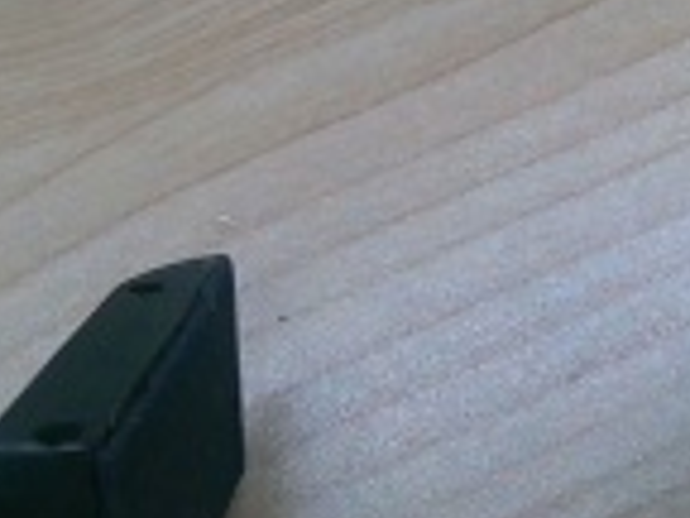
Of the point at (160, 98) and the point at (59, 424), the camera is closer to the point at (59, 424).
Straight-line distance, the point at (112, 59) to the point at (687, 275): 8 centimetres.
From the viewpoint of this photo, the point at (687, 275) is 12 centimetres away.
The scene depth at the point at (112, 59) is 14 centimetres.
From where the picture was taken, the point at (433, 506) is about 11 centimetres away.
In this image, the depth of the point at (409, 453) is roughly 11 centimetres.
